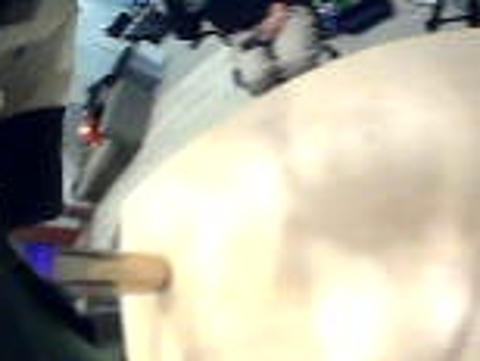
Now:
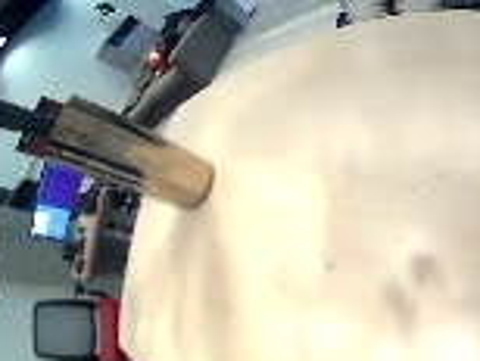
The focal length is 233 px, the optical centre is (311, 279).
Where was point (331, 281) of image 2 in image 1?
[255, 323]
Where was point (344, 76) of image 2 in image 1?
[231, 175]
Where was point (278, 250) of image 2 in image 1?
[223, 311]
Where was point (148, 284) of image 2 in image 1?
[151, 353]
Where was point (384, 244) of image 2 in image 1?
[274, 295]
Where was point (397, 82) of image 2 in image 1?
[262, 176]
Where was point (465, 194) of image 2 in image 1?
[309, 253]
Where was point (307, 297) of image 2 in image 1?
[245, 335]
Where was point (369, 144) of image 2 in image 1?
[254, 232]
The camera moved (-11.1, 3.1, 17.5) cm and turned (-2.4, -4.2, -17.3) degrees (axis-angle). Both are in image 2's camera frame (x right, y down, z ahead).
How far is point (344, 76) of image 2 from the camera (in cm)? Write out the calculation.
In image 1: (231, 175)
Lens distortion: too large to triangulate
Depth by eye: about 28.2 cm
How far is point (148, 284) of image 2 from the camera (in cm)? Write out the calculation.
In image 1: (151, 353)
Lens distortion: too large to triangulate
Depth by eye: about 47.6 cm
